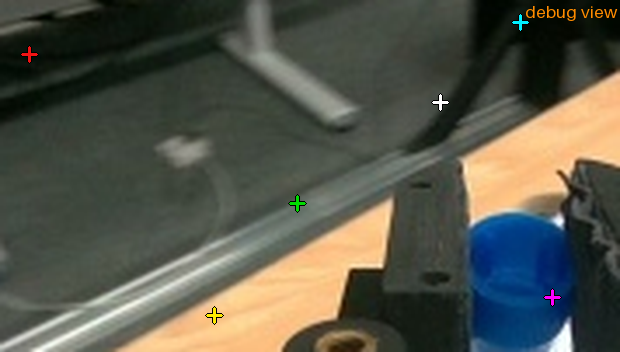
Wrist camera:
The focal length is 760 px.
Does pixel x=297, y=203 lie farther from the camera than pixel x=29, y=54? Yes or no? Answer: No
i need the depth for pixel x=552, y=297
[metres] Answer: ~0.09 metres
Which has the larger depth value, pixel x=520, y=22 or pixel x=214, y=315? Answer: Pixel x=520, y=22
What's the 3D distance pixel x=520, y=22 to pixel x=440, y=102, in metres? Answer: ~0.30 metres
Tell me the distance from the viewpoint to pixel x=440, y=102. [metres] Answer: ~1.74 metres
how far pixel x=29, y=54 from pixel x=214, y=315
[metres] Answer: ~1.73 metres
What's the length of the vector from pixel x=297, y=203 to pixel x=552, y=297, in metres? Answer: ~1.39 metres
